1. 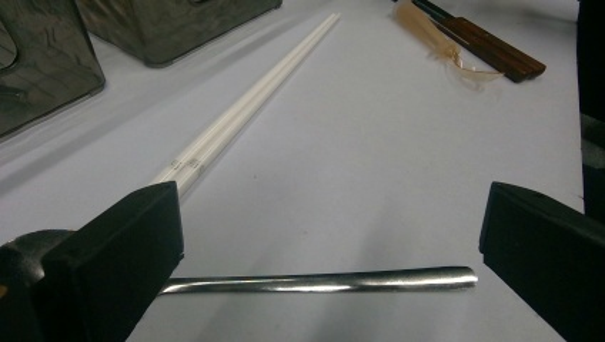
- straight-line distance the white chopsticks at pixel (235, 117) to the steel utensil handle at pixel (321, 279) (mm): 109
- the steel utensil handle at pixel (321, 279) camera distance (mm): 134
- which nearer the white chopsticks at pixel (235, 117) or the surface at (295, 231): surface at (295, 231)
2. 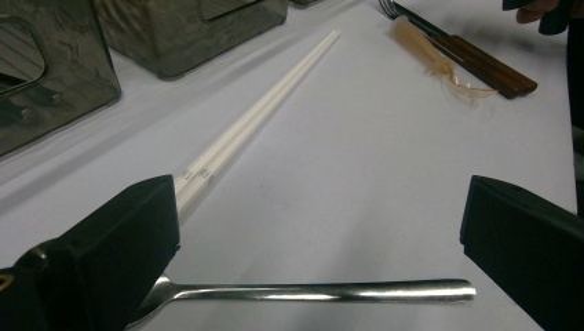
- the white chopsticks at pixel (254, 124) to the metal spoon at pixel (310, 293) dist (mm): 110
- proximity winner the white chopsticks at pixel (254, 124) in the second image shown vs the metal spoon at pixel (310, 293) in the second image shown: metal spoon
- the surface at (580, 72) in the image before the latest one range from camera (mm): 299
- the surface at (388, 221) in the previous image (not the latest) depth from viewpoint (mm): 158
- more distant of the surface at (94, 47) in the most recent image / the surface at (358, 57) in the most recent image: surface at (358, 57) in the most recent image
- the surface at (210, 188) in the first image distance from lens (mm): 155
